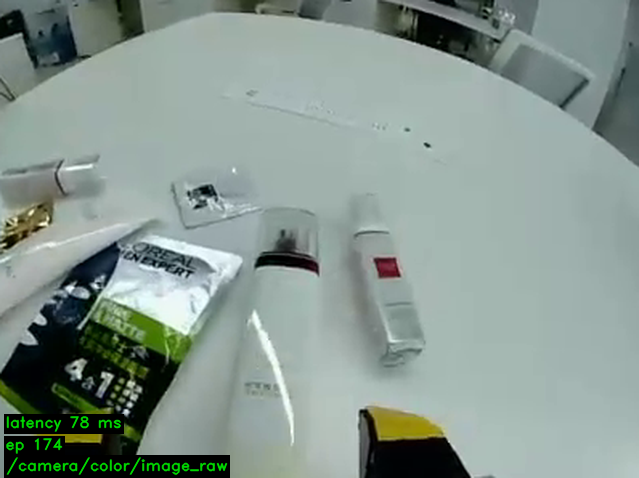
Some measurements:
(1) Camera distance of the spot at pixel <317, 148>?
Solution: 0.338 m.
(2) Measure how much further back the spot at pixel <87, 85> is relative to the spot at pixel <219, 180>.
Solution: 0.156 m.
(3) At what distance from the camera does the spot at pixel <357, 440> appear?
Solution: 0.160 m.
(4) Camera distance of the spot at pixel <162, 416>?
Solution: 0.150 m.
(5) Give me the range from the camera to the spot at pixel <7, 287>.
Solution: 0.156 m.
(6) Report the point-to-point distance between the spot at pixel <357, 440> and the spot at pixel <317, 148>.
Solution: 0.268 m.
